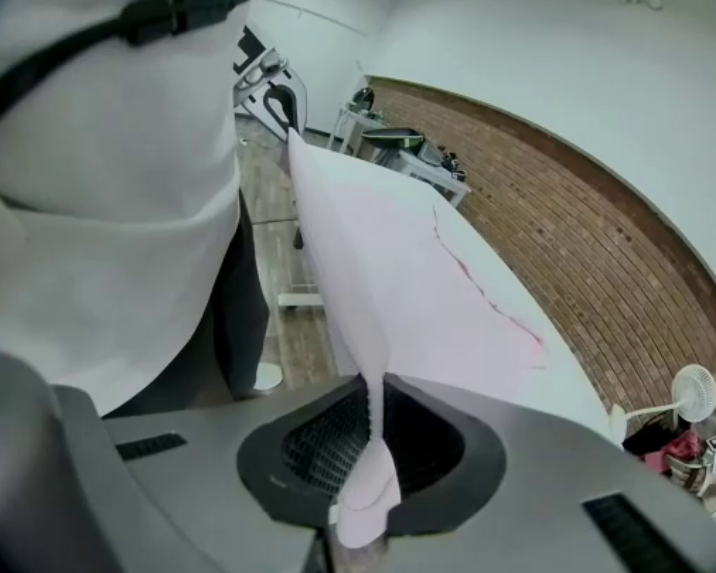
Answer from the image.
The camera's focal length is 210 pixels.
[request] Am I right that the surface at (x=368, y=146) is closer to the camera than the surface at (x=556, y=132), or not? Write 1 for yes and 0 for no.
[reply] 0
[request] Am I right that the surface at (x=415, y=135) is closer to the camera than the surface at (x=310, y=345), or not? Write 1 for yes and 0 for no.
[reply] 0
[request] Am I right that the surface at (x=341, y=180) is closer to the camera than the surface at (x=283, y=181), or not? Write 1 for yes and 0 for no.
[reply] 1
[request] For the log: distance between the surface at (x=283, y=181) and the surface at (x=262, y=194)?
[reply] My estimate is 1.2 feet.
[request] Tell me the distance from the viewpoint to the surface at (x=262, y=194).
[reply] Approximately 5.6 feet.
[request] distance the surface at (x=341, y=180) and the surface at (x=310, y=345)
[reply] That's roughly 2.6 feet.
[request] How long would a straight line from the surface at (x=415, y=135) to the surface at (x=368, y=146) be?
[reply] Just about 7.0 feet.
